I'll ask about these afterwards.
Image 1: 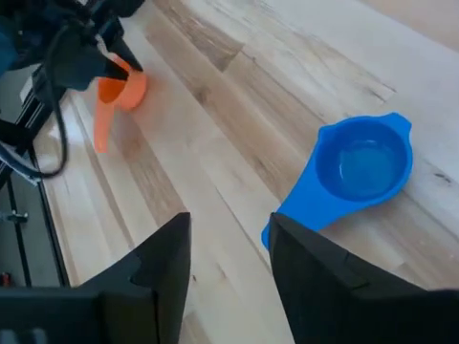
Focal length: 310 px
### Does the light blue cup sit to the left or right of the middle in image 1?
Right

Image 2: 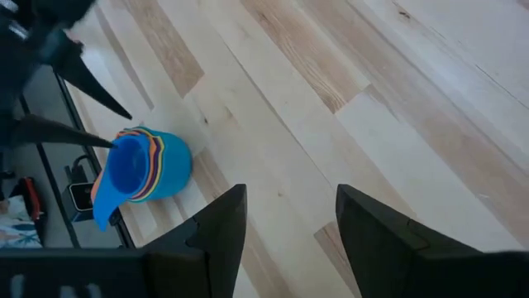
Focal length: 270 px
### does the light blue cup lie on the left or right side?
Left

